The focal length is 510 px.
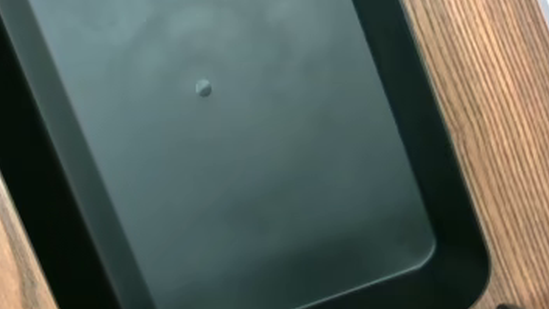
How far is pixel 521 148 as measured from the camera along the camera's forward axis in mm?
260

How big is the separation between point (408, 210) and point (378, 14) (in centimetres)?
9.9

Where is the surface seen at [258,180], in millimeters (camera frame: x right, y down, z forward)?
(-8, 14, 259)

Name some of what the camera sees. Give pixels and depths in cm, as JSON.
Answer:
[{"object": "black bin", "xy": [201, 92], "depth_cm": 25.4}]

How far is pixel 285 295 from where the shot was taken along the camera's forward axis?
267mm

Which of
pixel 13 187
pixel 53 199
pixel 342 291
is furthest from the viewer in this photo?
pixel 342 291

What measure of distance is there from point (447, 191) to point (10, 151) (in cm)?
20.4

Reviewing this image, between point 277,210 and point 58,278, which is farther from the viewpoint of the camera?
point 277,210

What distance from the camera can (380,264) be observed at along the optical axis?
265 millimetres

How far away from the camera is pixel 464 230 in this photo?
23.7 centimetres

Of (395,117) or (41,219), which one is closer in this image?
(41,219)

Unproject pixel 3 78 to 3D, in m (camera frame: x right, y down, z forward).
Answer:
(-0.133, -0.037, 0.240)

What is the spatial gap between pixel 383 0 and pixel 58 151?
177mm

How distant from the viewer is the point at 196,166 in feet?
0.847

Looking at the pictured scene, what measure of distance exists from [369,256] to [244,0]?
145 mm

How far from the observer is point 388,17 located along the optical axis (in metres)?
0.231

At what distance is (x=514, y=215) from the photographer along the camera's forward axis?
0.867 ft

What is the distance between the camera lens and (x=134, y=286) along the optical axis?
0.265m
